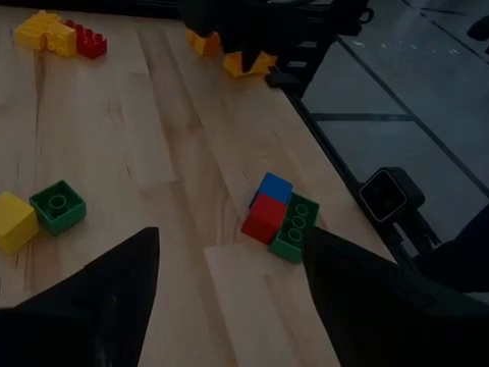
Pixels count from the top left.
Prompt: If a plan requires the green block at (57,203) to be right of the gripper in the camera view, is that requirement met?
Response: No.

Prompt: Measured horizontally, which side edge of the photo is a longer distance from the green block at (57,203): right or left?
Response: Right.

